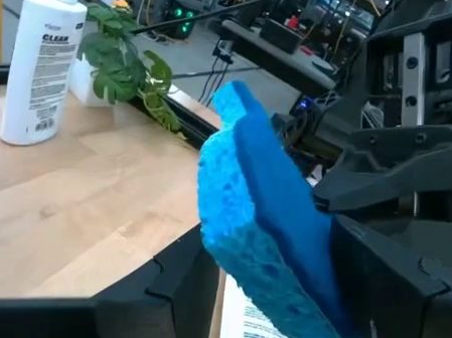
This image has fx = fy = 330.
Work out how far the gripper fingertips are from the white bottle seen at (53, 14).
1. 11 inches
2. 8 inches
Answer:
1
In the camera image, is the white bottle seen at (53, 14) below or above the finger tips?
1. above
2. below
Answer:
1
